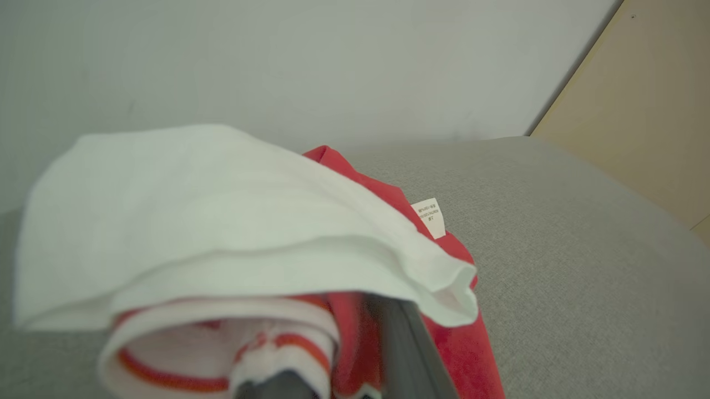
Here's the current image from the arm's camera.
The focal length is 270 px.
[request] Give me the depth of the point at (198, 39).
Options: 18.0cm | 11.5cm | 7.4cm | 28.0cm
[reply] 28.0cm
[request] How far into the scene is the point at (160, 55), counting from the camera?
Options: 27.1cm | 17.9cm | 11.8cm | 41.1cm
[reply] 27.1cm
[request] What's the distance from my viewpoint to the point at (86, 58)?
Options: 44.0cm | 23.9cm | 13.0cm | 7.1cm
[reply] 23.9cm
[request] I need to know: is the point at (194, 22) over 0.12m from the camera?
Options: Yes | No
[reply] Yes
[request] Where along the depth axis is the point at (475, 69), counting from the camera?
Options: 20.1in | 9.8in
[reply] 20.1in
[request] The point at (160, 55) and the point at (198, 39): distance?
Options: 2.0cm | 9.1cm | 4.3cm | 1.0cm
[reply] 4.3cm
